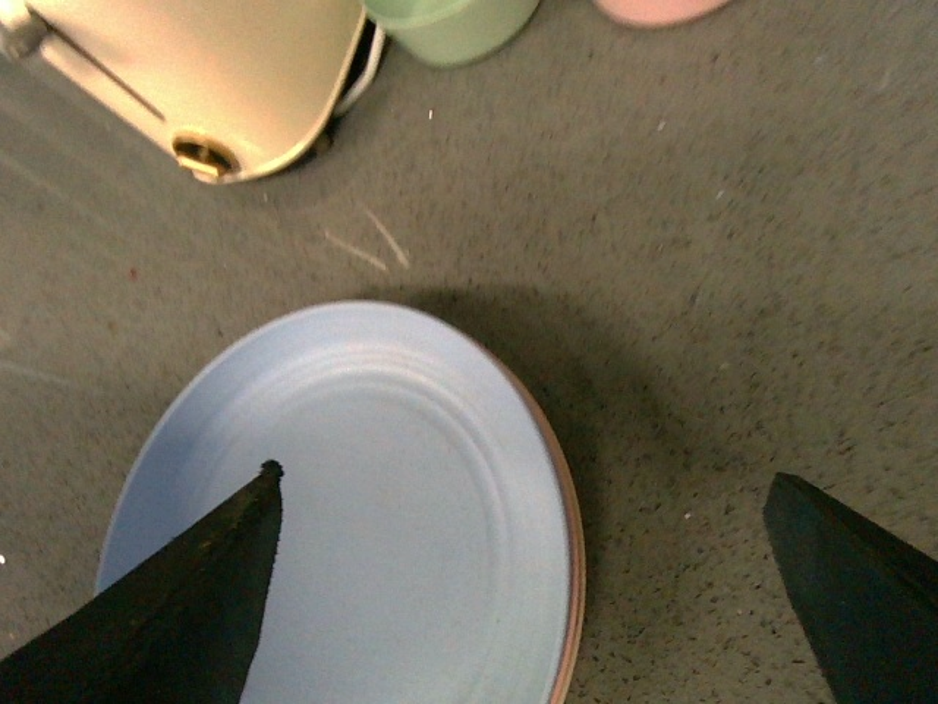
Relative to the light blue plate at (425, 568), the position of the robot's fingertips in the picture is higher.
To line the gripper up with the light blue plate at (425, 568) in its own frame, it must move 0.122 m down.
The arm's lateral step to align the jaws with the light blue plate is 0.026 m to the left.
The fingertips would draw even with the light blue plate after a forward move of 0.087 m.
